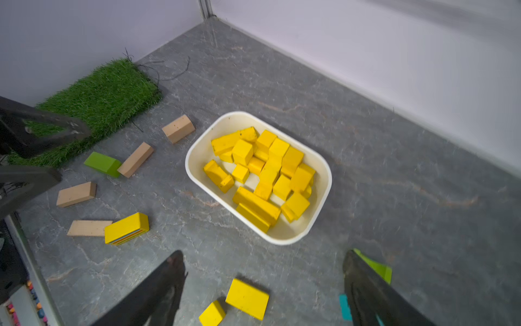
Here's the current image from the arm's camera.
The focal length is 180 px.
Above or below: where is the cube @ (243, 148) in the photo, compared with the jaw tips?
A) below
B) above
B
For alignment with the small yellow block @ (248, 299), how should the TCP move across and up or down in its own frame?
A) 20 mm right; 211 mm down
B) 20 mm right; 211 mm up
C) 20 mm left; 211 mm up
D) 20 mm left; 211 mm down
D
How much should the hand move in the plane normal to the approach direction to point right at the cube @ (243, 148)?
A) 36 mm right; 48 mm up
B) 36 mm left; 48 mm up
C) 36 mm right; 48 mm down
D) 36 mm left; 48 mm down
D
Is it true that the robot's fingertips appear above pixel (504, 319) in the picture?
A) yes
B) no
A
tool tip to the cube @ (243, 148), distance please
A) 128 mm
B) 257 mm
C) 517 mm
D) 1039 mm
B
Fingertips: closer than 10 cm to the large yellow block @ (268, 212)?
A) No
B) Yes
A
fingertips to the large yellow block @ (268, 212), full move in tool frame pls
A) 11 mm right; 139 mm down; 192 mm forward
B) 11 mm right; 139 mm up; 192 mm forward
A
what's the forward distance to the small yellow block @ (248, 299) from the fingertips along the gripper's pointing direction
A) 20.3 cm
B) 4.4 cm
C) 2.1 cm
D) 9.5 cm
D
